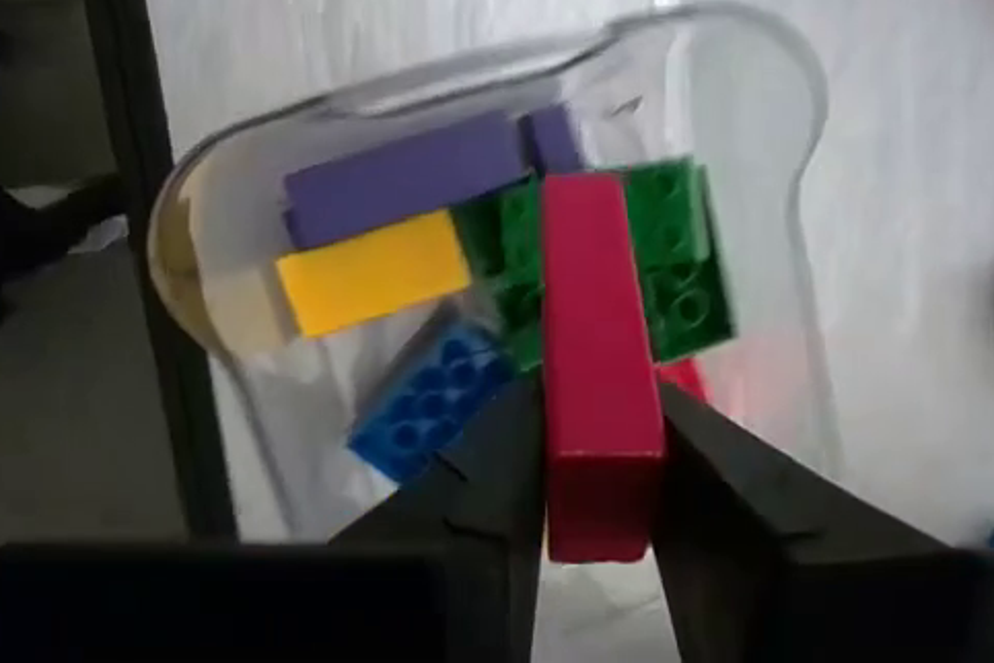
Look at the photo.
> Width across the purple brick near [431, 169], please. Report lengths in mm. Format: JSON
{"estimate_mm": 25}
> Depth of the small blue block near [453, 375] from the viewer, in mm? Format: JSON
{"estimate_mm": 258}
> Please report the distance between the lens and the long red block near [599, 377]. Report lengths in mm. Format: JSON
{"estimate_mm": 89}
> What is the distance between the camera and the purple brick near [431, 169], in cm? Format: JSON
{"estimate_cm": 22.5}
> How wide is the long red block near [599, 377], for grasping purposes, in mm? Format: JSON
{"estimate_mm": 14}
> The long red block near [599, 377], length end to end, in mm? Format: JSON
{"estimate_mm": 64}
